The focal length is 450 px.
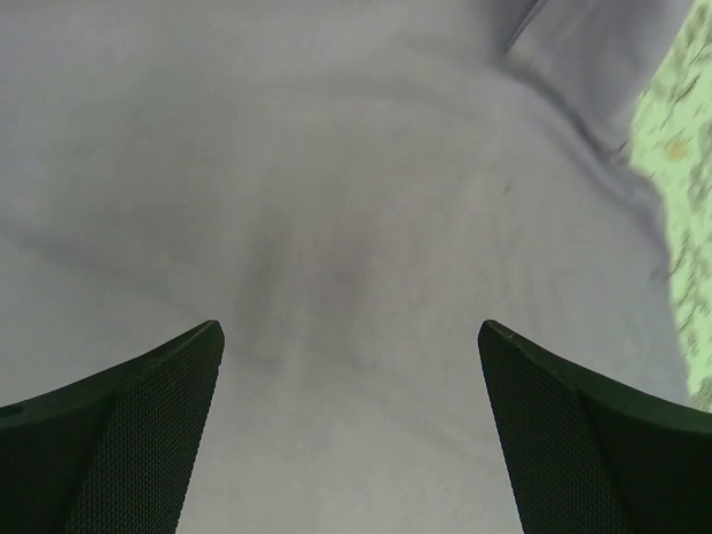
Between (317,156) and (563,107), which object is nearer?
(317,156)

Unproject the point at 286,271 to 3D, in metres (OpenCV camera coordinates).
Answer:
(-0.039, 0.002, 0.249)

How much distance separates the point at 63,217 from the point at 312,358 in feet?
0.481

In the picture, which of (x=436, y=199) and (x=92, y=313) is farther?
(x=436, y=199)

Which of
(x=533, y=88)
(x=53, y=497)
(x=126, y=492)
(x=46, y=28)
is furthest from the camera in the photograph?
(x=533, y=88)

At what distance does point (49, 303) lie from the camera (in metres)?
0.222

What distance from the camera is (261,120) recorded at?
9.52 inches

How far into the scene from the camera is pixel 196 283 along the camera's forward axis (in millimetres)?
238

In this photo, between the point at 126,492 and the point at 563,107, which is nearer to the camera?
the point at 126,492

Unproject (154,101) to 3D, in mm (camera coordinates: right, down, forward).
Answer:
(-103, -84, 228)

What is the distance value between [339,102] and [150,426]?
203mm

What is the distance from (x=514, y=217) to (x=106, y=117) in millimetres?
235

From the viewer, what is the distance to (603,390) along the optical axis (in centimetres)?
8.8

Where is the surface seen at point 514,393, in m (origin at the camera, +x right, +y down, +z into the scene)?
(0.041, 0.033, 0.117)

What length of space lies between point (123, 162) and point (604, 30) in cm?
30.1

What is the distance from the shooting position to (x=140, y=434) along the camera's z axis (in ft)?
0.301

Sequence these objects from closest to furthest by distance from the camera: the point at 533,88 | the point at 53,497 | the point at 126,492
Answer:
the point at 53,497 → the point at 126,492 → the point at 533,88

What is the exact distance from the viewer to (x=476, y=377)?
0.280 m

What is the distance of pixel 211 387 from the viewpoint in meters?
0.137

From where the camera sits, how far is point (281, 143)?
24.5 cm

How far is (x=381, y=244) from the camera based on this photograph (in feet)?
0.854

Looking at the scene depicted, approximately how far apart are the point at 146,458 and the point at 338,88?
21.2 centimetres

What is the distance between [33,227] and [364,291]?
0.562 ft
